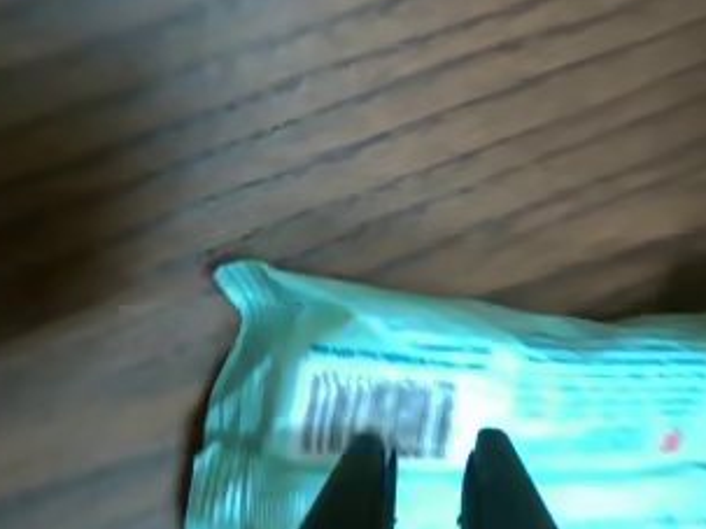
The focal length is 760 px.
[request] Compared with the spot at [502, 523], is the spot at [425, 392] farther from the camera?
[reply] Yes
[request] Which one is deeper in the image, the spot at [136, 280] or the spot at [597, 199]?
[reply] The spot at [597, 199]
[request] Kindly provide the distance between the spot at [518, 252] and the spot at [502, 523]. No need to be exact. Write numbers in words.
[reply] Eight centimetres
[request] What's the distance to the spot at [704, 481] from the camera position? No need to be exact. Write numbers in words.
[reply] Fourteen centimetres
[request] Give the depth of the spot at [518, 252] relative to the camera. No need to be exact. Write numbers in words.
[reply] Fifteen centimetres
